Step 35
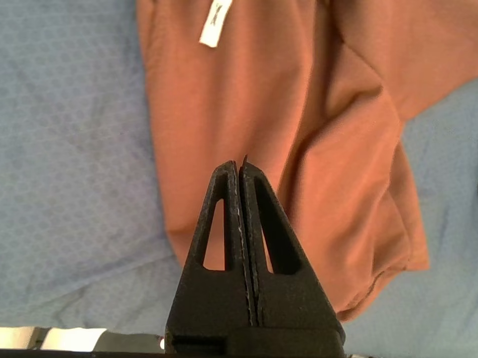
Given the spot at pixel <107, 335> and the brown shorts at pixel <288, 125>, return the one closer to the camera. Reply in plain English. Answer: Looks like the brown shorts at pixel <288, 125>.
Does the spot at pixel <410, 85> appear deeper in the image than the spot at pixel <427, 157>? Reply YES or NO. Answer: NO.
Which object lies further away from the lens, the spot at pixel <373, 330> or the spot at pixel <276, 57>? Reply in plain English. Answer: the spot at pixel <373, 330>
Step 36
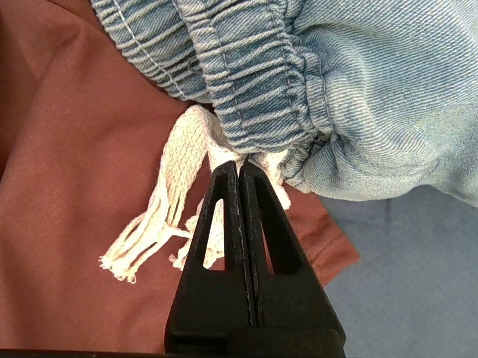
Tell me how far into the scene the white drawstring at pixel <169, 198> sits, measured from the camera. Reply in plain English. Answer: Close to 0.185 m.
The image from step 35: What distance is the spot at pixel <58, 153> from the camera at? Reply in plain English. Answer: Maybe 0.207 m.
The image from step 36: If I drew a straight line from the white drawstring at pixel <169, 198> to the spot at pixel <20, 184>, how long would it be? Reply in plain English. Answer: About 0.075 m.
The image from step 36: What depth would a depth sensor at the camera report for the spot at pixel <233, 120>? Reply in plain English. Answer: Its depth is about 0.146 m.
